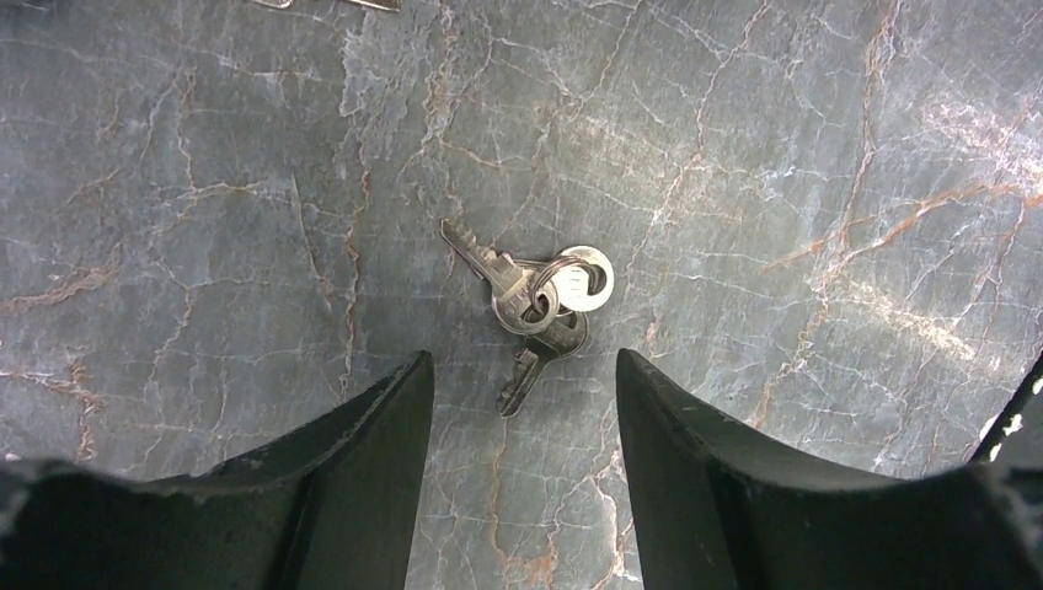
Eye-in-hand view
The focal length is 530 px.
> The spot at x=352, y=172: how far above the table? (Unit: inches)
It's 0.0 inches up.
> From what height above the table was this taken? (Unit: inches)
The camera is at 5.8 inches.
